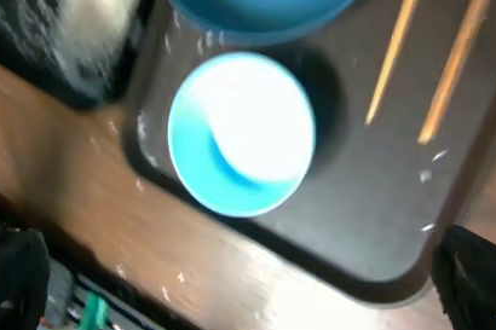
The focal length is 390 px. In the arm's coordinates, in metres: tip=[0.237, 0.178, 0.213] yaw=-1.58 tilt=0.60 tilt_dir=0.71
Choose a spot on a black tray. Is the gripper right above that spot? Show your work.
Black tray: at (385, 189)
Going straight down, the gripper lands at: (357, 166)
Error right in the image ≈ 0.020 m
Error up in the image ≈ -0.016 m
Image right, in the arm's axes = (cos(yaw), sin(yaw)) = (cos(-1.58), sin(-1.58)) = (-0.009, -1.000)
Image up, in the arm's axes = (-sin(yaw), cos(yaw)) = (1.000, -0.009)
Move = error right · image right + error up · image up = 0.020 · (-0.009, -1.000) + (-0.016) · (1.000, -0.009) = (-0.016, -0.020) m
New position = tip + move = (0.237, 0.178) + (-0.016, -0.020) = (0.221, 0.158) m
Length of the move = √((-0.016)² + (-0.020)²) = 0.026 m
Lined up (within 0.02 m)? 0.026 ≥ 0.02, so no
